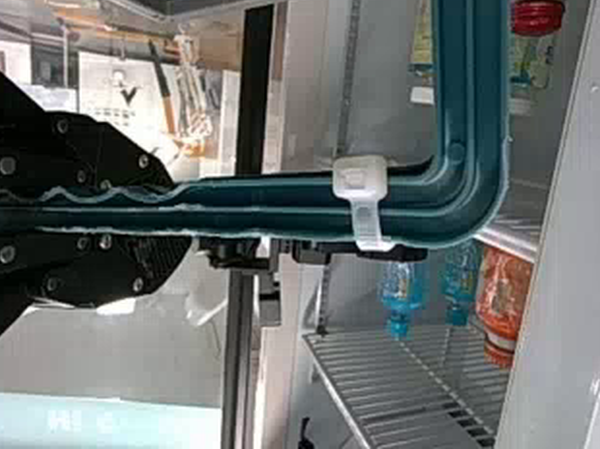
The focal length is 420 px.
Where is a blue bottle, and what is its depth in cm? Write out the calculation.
Location: (405, 273)
Opposite edges: (382, 299), (422, 299)
Size in the image = 422 - 382 = 40 px
Actual size ≈ 5.4 cm
Depth = focal length · actual size / size in the image = 420 · 5.4 / 40 = 56.7 cm
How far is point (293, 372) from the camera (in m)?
0.694
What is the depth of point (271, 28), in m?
0.581
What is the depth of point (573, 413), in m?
0.175
